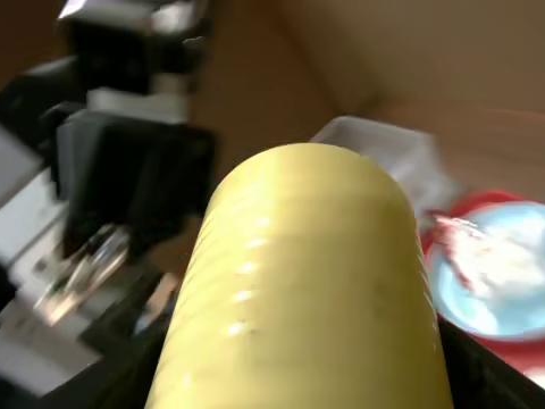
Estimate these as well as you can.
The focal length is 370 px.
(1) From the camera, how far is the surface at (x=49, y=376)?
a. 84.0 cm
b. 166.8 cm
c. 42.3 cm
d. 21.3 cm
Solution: c
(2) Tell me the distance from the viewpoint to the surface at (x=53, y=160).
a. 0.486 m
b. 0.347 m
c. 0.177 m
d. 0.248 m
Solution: d
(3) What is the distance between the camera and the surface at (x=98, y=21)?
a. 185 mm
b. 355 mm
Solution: a
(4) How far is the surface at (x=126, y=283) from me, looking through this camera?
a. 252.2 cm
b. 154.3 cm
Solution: a
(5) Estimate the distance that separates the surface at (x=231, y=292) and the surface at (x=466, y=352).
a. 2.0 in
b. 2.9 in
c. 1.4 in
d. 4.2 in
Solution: a
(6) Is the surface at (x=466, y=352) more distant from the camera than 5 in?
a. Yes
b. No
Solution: b
